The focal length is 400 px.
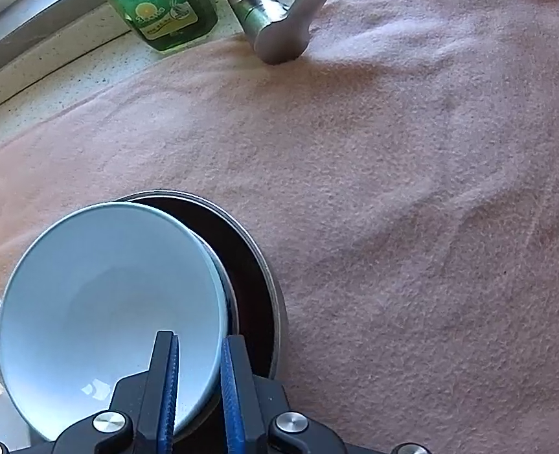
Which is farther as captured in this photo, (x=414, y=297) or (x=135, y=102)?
(x=135, y=102)

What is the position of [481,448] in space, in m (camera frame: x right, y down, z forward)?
(0.113, 0.111, 0.167)

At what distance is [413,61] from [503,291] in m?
0.163

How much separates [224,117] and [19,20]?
372 mm

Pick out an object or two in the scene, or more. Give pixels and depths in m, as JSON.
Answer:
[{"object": "metal bowl", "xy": [258, 287], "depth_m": 0.160}]

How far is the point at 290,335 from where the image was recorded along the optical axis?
216mm

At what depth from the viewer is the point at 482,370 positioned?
0.182m

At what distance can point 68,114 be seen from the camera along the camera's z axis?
13.83 inches

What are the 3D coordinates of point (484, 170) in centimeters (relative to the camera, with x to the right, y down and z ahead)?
(12.6, -3.4, 21.8)

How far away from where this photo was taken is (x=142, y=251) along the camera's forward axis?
0.154 m

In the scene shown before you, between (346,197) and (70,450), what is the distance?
0.663 ft

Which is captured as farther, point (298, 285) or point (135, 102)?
point (135, 102)

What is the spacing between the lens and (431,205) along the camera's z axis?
8.64 inches

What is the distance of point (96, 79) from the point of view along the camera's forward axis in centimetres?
41.5

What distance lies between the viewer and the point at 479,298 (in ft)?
0.640

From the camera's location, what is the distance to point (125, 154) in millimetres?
299

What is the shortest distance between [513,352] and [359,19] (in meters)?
0.256

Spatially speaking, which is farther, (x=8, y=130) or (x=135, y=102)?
(x=8, y=130)
